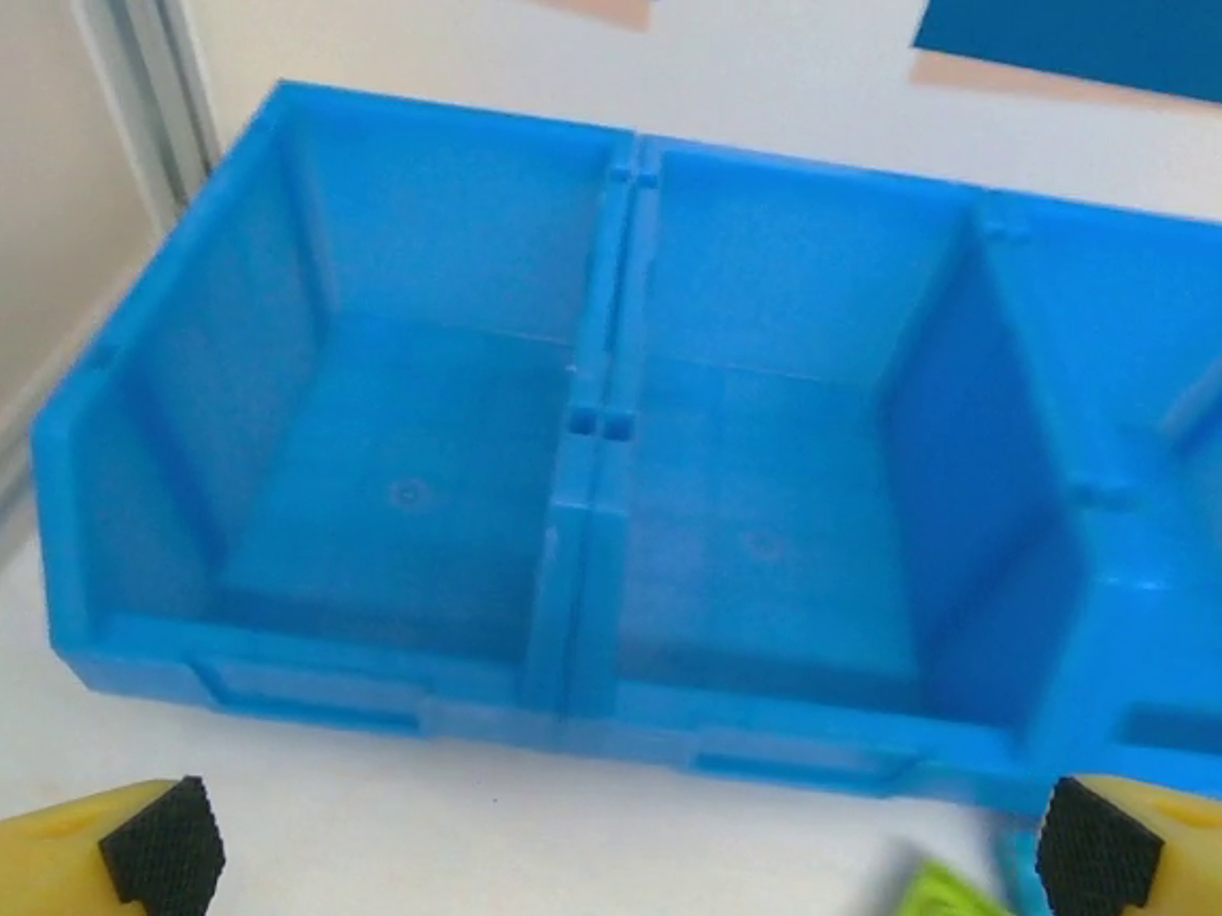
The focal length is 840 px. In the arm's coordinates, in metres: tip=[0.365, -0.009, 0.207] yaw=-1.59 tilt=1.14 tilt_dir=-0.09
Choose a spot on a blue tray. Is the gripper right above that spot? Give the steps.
Blue tray: at (515, 430)
Where the gripper would land: below the image
Gap right in the image ≈ -0.022 m
Gap up in the image ≈ 0.237 m
Image right, in the arm's axes = (cos(yaw), sin(yaw)) = (cos(-1.59), sin(-1.59)) = (-0.019, -1.000)
Image up, in the arm's axes = (-sin(yaw), cos(yaw)) = (1.000, -0.019)
Move = gap right · image right + gap up · image up = -0.022 · (-0.019, -1.000) + 0.237 · (1.000, -0.019) = (0.237, 0.017) m
Goal = tip + move = (0.365, -0.009) + (0.237, 0.017) = (0.602, 0.008) m
Length of the move = √(0.237² + 0.017²) = 0.238 m
Lined up (within 0.02 m)? 0.238 ≥ 0.02, so no
